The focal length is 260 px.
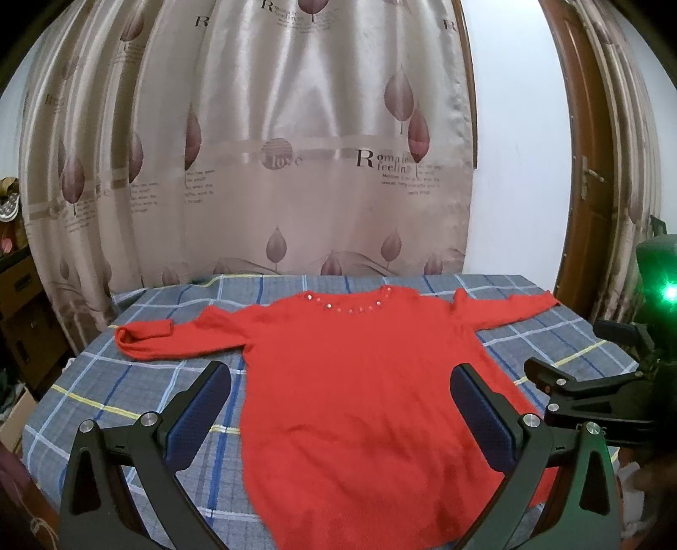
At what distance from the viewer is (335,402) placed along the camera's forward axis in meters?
0.297

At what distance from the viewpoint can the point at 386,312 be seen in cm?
51.6

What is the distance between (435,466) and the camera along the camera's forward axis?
0.203 meters

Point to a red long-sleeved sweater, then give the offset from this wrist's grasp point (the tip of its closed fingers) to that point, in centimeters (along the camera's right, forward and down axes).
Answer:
(356, 381), offset (2.4, 20.6, 9.7)

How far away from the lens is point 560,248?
2.295 ft

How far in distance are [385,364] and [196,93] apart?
0.686 meters

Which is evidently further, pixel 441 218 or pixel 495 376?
pixel 441 218

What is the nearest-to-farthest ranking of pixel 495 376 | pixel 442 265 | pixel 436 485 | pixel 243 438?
pixel 436 485, pixel 243 438, pixel 495 376, pixel 442 265

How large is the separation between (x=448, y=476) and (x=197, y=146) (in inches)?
28.39

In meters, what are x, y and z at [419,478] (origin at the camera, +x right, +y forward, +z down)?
(0.080, 0.193, 0.190)

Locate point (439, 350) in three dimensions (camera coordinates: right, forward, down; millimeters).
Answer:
(167, 396, 109)

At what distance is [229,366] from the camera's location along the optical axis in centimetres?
35.8

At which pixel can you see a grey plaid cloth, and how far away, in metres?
(127, 394), 0.263 metres

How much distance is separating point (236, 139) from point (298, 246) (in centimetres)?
30.7

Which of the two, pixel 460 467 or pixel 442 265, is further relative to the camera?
pixel 442 265

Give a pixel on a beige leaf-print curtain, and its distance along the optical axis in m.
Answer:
[275,148], 0.525 m

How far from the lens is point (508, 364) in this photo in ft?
1.169

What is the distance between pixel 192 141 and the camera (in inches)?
18.07

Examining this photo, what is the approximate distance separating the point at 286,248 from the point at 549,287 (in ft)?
3.131

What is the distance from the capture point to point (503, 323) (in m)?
0.465
